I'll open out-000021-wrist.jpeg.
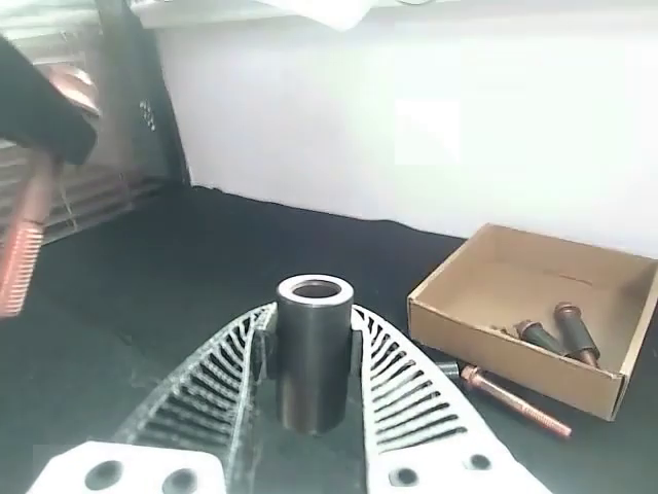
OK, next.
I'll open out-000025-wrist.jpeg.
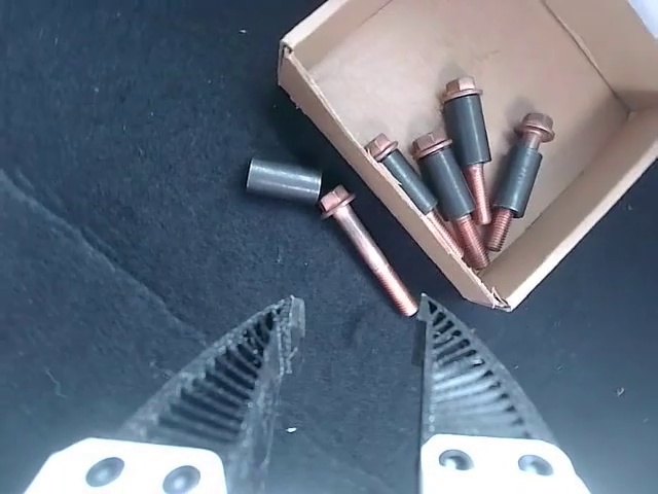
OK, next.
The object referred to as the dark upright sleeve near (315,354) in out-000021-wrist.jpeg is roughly 4.3 centimeters long.
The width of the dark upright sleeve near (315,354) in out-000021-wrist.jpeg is 2.0 centimeters.
